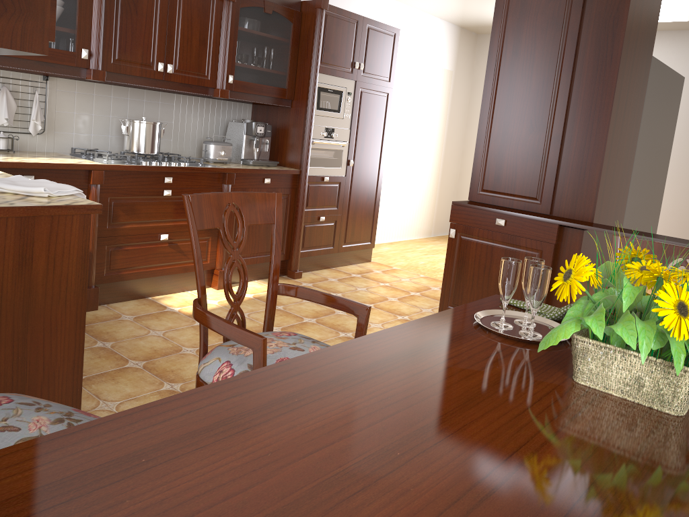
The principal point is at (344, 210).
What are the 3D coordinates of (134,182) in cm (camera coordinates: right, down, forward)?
(-120, -16, 339)

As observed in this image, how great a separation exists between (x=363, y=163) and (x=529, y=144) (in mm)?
1868

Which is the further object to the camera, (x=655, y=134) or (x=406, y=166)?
(x=406, y=166)

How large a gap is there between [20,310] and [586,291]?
1.60 meters

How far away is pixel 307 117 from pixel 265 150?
0.41m

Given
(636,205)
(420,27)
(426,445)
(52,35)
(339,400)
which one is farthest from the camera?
(420,27)

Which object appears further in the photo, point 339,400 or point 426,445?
point 339,400

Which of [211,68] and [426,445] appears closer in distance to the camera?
[426,445]

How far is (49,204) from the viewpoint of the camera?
1.82m

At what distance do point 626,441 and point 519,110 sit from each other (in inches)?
107

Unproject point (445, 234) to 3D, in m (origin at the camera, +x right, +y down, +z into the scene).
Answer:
(1.26, 0.29, 7.38)

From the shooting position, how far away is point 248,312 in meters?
3.56

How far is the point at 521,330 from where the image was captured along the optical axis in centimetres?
125

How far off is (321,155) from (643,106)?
2216 millimetres

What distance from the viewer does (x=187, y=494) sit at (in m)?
0.60

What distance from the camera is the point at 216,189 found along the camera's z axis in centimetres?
384

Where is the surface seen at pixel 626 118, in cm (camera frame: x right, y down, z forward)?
(154, -50, 325)

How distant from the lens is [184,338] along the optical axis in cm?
302

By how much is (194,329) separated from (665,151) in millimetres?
3293

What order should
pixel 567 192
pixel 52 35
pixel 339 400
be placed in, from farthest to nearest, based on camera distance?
pixel 567 192
pixel 52 35
pixel 339 400

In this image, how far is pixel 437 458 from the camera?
720 mm

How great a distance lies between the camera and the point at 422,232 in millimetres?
6944

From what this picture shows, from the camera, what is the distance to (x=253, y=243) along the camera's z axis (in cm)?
416
